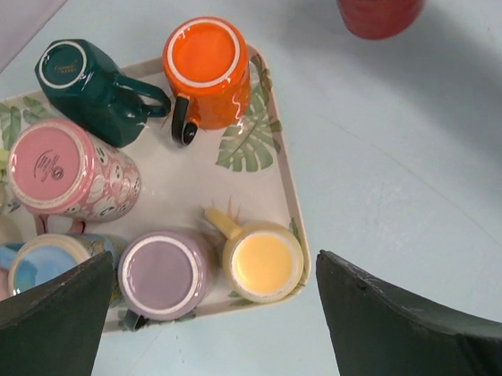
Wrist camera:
Which lies at a smaller distance from the gripper's fingertips, the yellow-green mug located at [262, 259] or the orange mug located at [204, 58]?
The yellow-green mug.
Which horizontal side of the robot's hand does the tray located at [232, 169] occupy in the photo?
Right.
If someone slid the yellow-green mug located at [262, 259] over to the tray located at [232, 169], would it travel up or down in the frame?
Up.
